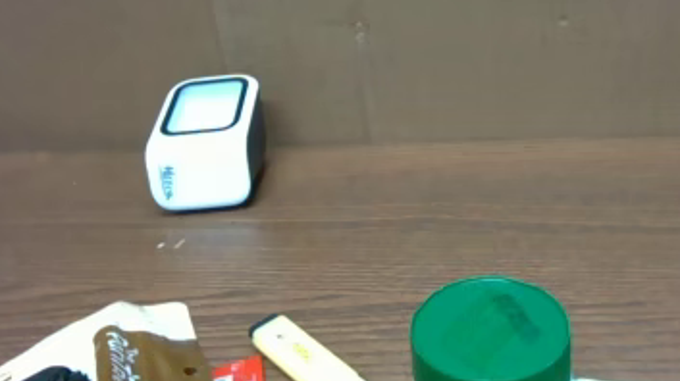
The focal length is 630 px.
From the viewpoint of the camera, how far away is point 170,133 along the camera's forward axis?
1.842 feet

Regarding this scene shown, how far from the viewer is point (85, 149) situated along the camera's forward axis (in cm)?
75.9

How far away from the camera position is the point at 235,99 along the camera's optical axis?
0.585 metres

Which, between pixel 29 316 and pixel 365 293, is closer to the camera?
pixel 365 293

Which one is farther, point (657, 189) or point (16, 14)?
point (16, 14)

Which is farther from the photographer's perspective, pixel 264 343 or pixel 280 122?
pixel 280 122

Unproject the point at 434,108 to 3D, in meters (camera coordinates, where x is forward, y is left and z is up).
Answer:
(0.621, -0.096, 0.082)

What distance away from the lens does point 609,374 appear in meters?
0.325

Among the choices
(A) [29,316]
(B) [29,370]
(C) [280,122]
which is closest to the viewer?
(B) [29,370]

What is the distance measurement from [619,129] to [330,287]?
0.333m

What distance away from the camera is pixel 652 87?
0.551 metres

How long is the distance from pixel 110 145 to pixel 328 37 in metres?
0.306

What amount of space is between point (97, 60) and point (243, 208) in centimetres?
28.1

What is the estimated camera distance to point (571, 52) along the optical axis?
21.98 inches

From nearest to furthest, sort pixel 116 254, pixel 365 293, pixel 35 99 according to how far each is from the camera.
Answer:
pixel 365 293 < pixel 116 254 < pixel 35 99

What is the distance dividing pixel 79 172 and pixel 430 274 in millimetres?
439

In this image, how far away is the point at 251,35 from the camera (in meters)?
0.640

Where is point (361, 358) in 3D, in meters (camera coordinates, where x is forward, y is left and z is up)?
(0.368, -0.013, -0.098)

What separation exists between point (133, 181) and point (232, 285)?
0.802 ft

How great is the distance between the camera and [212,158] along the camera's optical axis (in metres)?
0.543

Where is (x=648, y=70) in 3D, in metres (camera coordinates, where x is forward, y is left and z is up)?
(0.546, -0.282, 0.110)

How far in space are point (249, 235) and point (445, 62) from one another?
0.250m

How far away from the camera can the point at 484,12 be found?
22.19 inches
